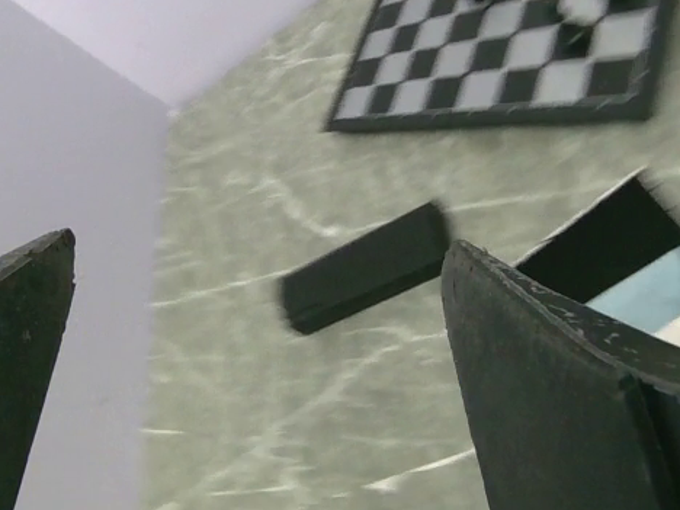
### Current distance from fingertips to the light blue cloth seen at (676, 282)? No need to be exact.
About 32 centimetres from the light blue cloth seen at (676, 282).

